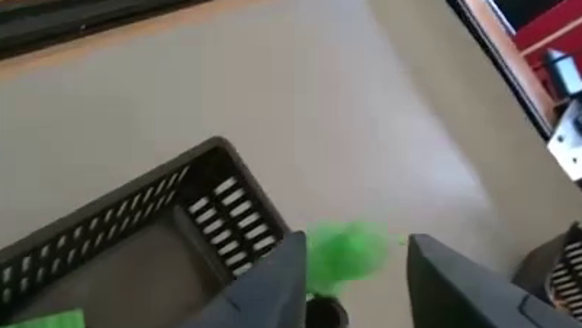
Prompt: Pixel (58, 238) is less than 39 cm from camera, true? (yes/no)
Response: Yes.

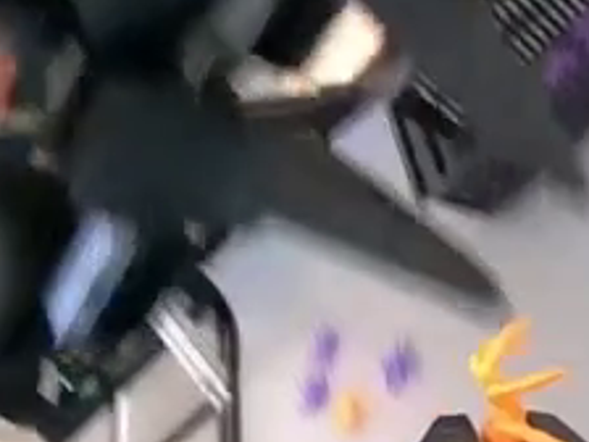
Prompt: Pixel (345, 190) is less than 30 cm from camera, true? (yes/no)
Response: Yes.

